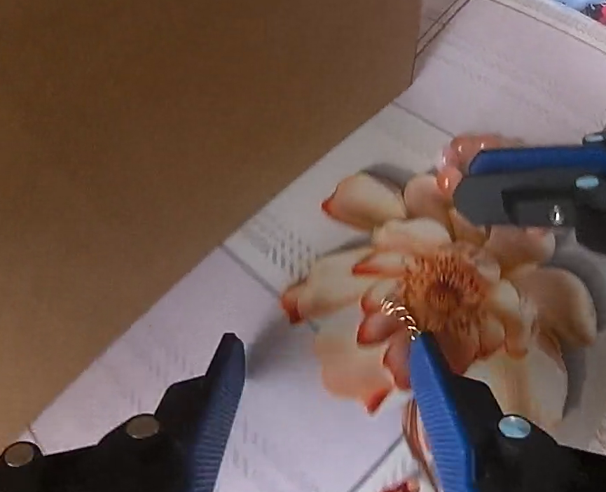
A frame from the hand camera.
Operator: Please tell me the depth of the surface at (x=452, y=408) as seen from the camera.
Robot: It's 83mm away.
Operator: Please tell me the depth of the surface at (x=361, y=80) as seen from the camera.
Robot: It's 153mm away.
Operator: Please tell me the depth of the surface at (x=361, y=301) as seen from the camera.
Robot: It's 137mm away.
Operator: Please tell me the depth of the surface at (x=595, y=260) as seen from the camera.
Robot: It's 135mm away.
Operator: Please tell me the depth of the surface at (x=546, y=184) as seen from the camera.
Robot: It's 114mm away.
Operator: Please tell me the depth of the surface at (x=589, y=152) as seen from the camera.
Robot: It's 118mm away.
